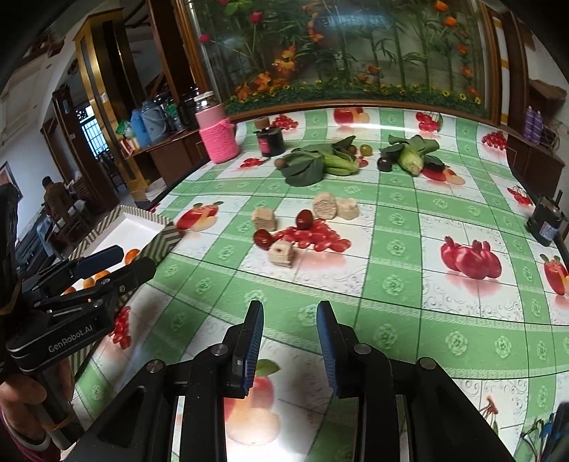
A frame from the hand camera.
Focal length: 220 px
point (241, 395) depth value = 6.3 centimeters
estimated 3D distance, the dark red dates at (304, 219) to point (266, 79) = 121.8 centimeters
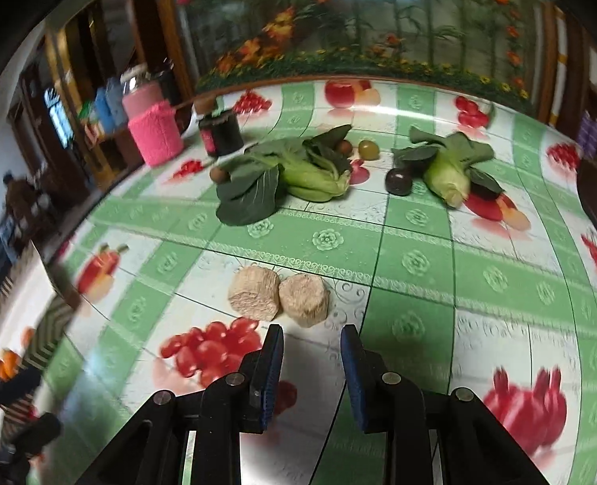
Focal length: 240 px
the yellow-green fruit at (368, 149) depth value = 25.6 centimeters
estimated 3D distance, the dark plum at (399, 182) to the brown fruit at (219, 174) = 18.7 centimeters
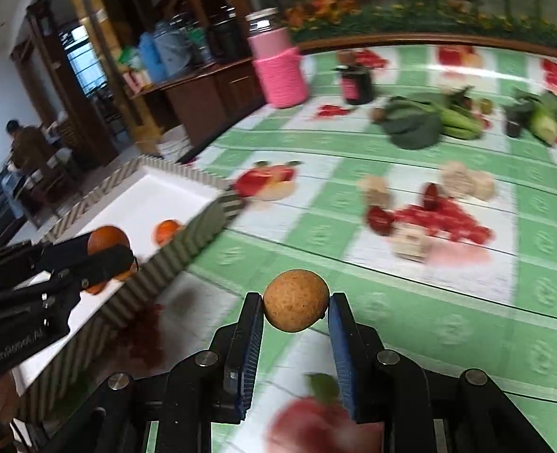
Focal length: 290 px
the tray at (174, 195) depth value = 36.2 centimeters
estimated 3D distance, the round tan fruit at (296, 300) to the tray at (174, 195) = 29.7 centimeters
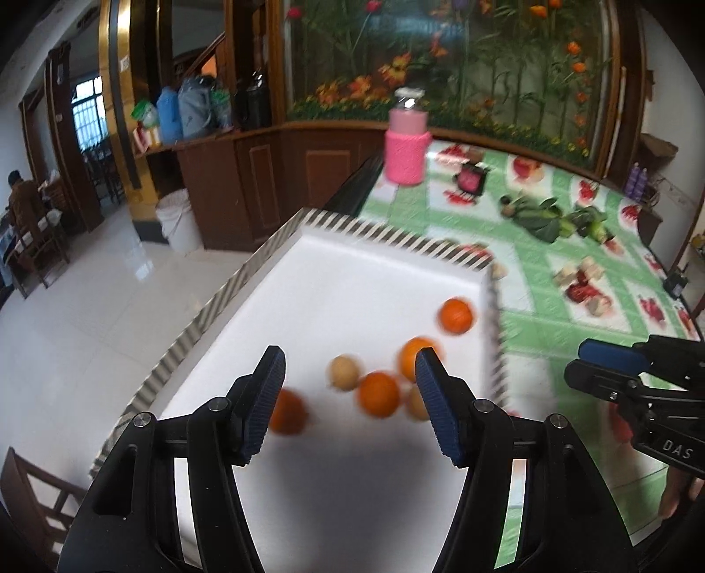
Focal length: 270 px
the pink-sleeved bottle at (408, 141) depth value = 42.1 centimeters
estimated 3D distance, point (233, 231) to point (227, 343) = 146.4 centimeters
